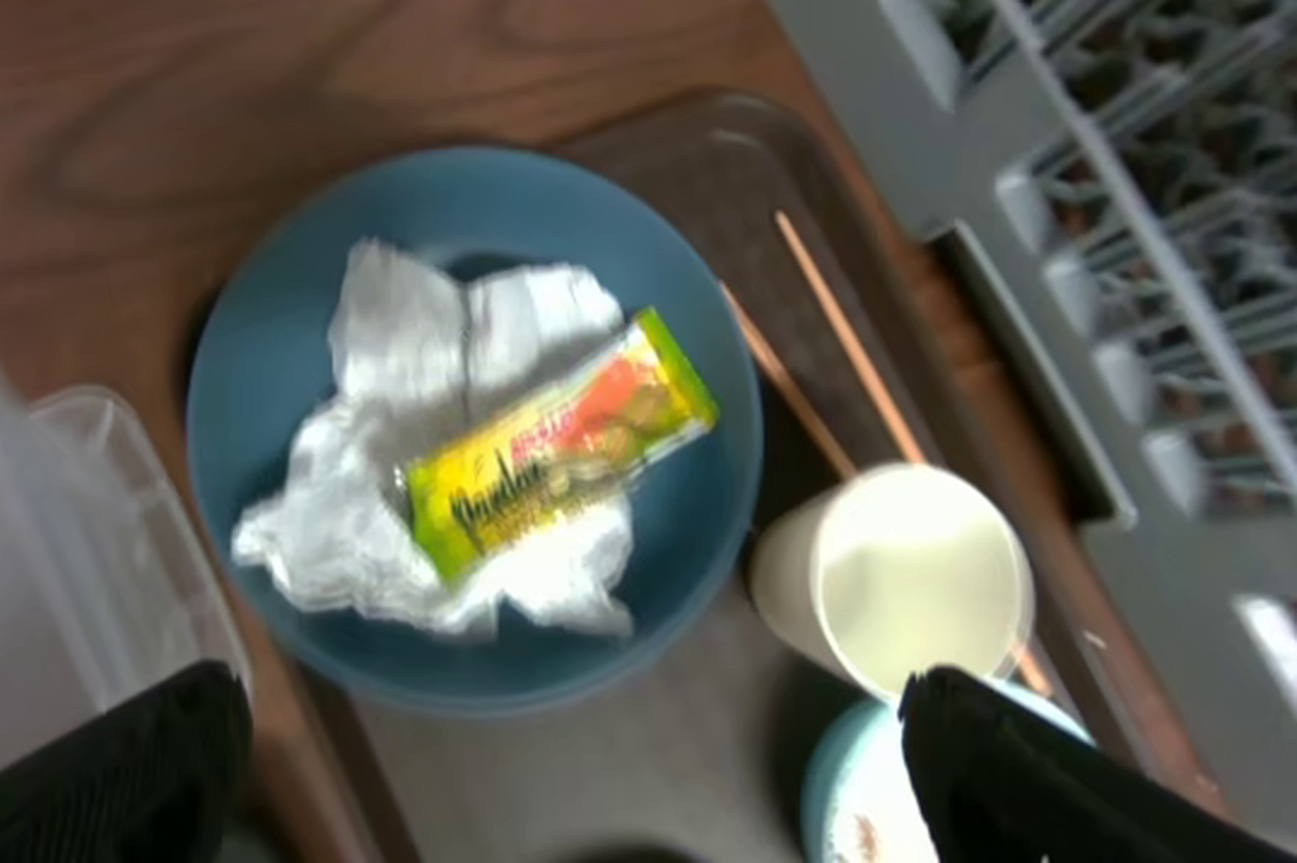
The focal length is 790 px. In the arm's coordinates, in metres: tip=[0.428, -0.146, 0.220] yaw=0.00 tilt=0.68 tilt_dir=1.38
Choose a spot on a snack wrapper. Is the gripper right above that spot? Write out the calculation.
Snack wrapper: pixel (560, 451)
Spot straight below the gripper: (489, 633)
Offset right in the image ≈ 0.024 m
Offset up in the image ≈ 0.067 m
Image right, in the arm's axes = (cos(yaw), sin(yaw)) = (cos(0.00), sin(0.00)) = (1.000, 0.000)
Image up, in the arm's axes = (-sin(yaw), cos(yaw)) = (0.000, 1.000)
Move = offset right × image right + offset up × image up = 0.024 × (1.000, 0.000) + 0.067 × (0.000, 1.000) = (0.024, 0.067) m
Goal = tip + move = (0.428, -0.146) + (0.024, 0.067) = (0.452, -0.079) m
Length of the move = √(0.024² + 0.067²) = 0.071 m
Lined up (within 0.02 m)? 0.071 ≥ 0.02, so no
